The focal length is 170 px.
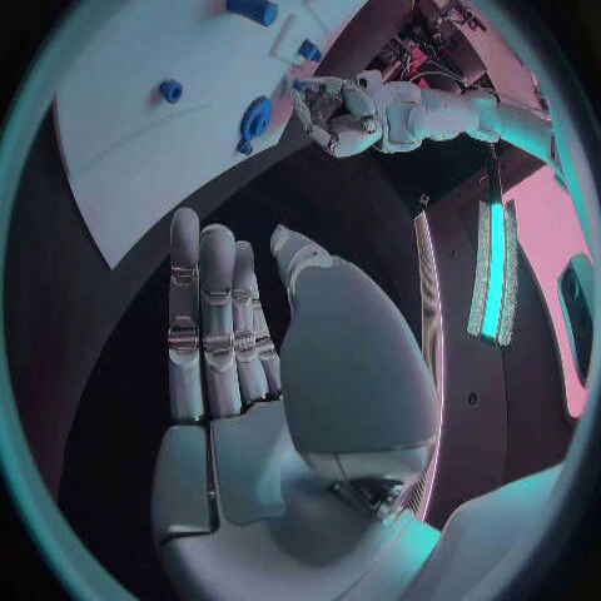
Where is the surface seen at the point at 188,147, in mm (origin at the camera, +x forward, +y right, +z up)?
(133, -119, 134)

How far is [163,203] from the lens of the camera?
6.00 inches

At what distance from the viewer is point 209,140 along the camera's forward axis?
0.16 metres

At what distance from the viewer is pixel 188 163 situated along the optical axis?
0.15 metres

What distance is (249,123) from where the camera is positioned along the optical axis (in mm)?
185

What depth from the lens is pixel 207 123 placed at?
0.13m

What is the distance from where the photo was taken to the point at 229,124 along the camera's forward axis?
0.539 feet

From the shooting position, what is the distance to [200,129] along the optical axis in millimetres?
130

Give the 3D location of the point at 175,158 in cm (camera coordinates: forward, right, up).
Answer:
(12.7, -12.8, 12.0)

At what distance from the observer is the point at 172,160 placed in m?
0.12

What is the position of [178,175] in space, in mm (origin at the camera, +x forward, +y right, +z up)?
(148, -139, 116)

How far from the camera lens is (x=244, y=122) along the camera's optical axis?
181 millimetres
